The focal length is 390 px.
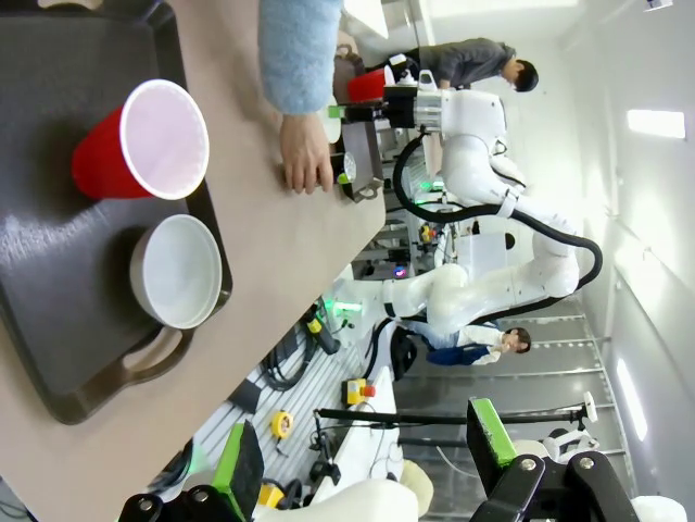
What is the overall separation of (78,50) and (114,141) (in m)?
0.159

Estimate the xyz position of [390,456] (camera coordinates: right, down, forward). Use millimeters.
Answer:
(173, 755, 1446)

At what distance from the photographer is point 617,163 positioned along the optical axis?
3346 millimetres

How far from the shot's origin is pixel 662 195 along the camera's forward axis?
100.59 inches

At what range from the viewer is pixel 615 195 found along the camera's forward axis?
11.487 feet

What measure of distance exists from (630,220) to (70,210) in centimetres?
428.9

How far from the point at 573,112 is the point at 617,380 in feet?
10.632

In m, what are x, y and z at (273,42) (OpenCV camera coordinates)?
(-0.103, -0.312, 0.483)

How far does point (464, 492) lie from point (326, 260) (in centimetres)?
300.3

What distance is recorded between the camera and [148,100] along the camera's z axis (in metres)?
0.274

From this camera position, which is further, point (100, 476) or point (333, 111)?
point (333, 111)

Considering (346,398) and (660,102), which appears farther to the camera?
(660,102)

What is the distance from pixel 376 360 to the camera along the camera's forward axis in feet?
4.883

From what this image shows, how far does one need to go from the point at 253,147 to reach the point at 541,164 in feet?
16.044

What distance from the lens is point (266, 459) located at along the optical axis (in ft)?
2.657

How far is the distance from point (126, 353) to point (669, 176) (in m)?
3.646

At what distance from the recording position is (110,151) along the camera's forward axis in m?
0.244

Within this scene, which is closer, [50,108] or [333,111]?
[50,108]

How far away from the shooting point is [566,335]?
437.2cm

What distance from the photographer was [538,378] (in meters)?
4.025

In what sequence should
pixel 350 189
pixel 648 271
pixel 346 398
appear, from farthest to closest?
pixel 648 271, pixel 346 398, pixel 350 189

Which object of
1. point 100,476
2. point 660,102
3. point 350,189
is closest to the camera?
point 100,476

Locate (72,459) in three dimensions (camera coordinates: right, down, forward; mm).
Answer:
(-251, 176, 266)
